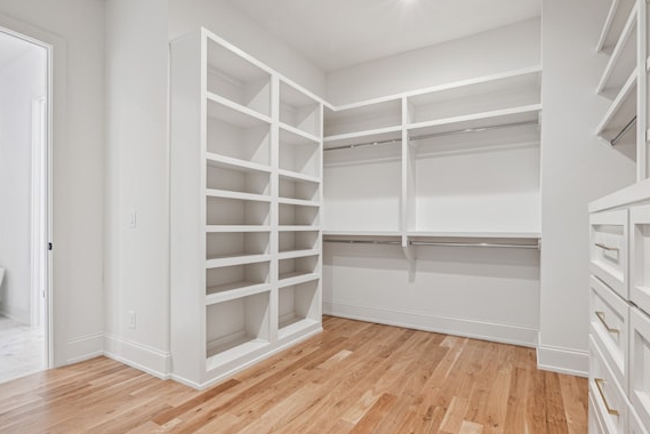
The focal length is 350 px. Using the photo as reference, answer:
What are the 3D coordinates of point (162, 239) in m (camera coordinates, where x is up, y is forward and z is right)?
(-0.15, 2.35, -1.08)

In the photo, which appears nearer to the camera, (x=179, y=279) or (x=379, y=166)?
(x=179, y=279)

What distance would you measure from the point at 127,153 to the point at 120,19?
1014mm

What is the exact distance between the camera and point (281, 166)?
136 inches

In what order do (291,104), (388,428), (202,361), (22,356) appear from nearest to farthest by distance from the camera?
1. (388,428)
2. (202,361)
3. (22,356)
4. (291,104)

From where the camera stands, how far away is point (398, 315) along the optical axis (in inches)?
139

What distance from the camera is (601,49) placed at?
7.77 feet

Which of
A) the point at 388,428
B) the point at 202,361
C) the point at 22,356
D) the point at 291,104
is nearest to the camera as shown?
the point at 388,428

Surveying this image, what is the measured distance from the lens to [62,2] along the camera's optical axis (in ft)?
8.19

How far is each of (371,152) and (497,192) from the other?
4.16 feet

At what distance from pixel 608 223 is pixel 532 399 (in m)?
1.46

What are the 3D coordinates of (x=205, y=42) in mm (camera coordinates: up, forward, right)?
(1081, 2209, -744)

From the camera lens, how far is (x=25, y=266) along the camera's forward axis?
3614mm

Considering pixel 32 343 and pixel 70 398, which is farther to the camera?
pixel 32 343

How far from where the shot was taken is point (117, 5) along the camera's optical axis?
8.77 ft

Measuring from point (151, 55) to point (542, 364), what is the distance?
3472 millimetres

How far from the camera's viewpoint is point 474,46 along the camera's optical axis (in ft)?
10.6

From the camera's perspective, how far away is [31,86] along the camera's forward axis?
137 inches

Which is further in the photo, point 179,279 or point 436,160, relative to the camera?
point 436,160

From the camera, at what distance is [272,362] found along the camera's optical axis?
2618 millimetres

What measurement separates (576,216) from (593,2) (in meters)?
1.45

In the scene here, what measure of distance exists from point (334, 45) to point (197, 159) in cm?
202

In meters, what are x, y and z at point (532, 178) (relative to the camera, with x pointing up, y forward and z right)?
(0.32, 3.00, 1.75)
